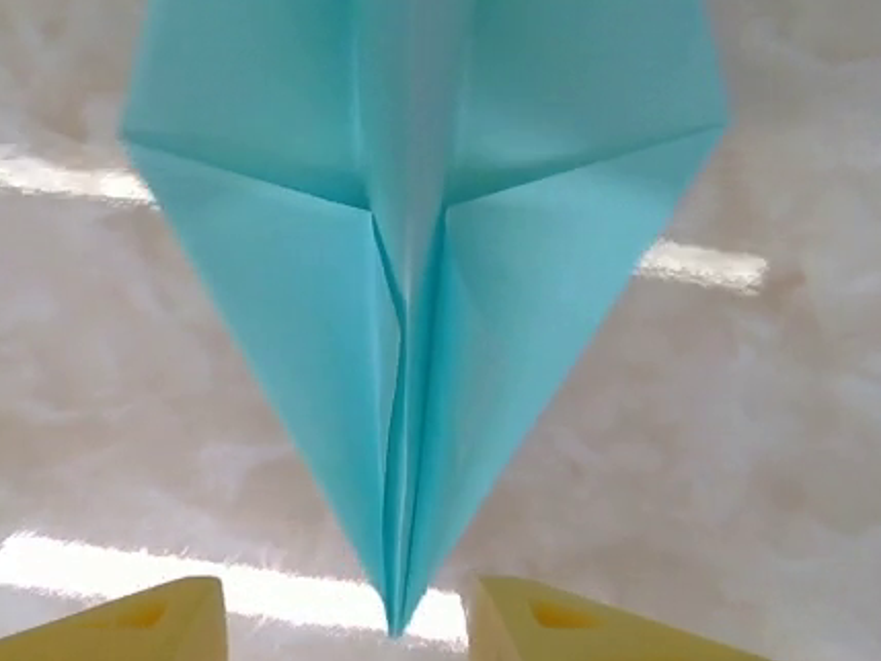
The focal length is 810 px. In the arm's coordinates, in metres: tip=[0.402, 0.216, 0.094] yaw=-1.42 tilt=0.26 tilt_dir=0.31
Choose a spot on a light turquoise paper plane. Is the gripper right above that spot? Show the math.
Light turquoise paper plane: pixel (424, 109)
Spot straight below the gripper: (364, 392)
Gap right in the picture ≈ 0.011 m
Gap up in the picture ≈ 0.062 m
Picture right, in the arm's axes = (cos(yaw), sin(yaw)) = (cos(-1.42), sin(-1.42)) = (0.150, -0.989)
Picture up, in the arm's axes = (-sin(yaw), cos(yaw)) = (0.989, 0.150)
Move = gap right * picture right + gap up * picture up = 0.011 * (0.150, -0.989) + 0.062 * (0.989, 0.150) = (0.063, -0.002) m
New position = tip + move = (0.402, 0.216) + (0.063, -0.002) = (0.465, 0.214) m
Length of the move = sqrt(0.063^2 + (-0.002)^2) = 0.063 m
Lined up (within 0.02 m)? 0.063 >= 0.02, so no
